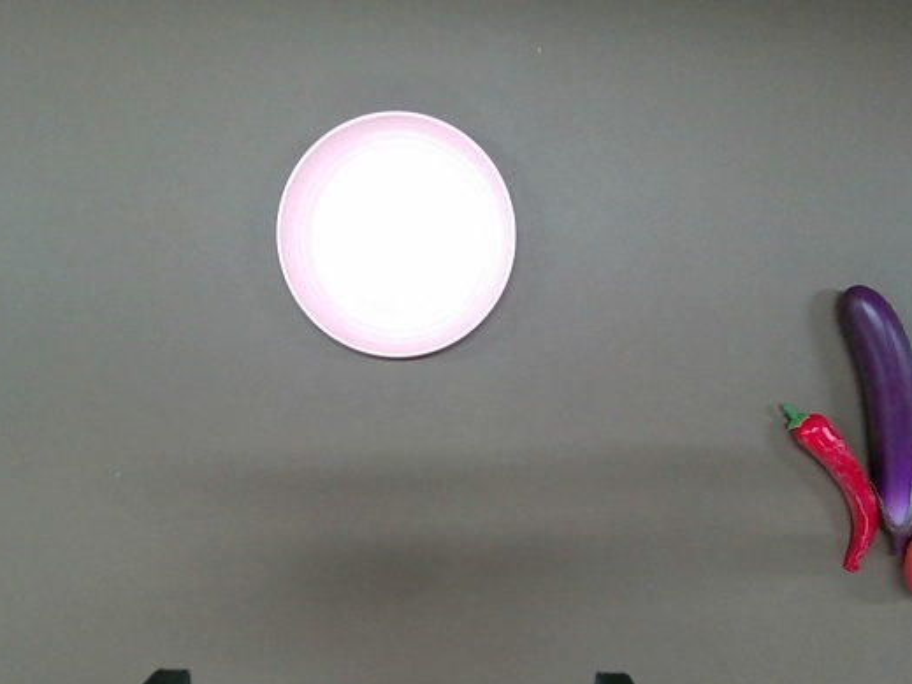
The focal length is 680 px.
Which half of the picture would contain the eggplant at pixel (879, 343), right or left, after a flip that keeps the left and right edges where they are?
right
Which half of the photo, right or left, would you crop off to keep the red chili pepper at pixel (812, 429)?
left
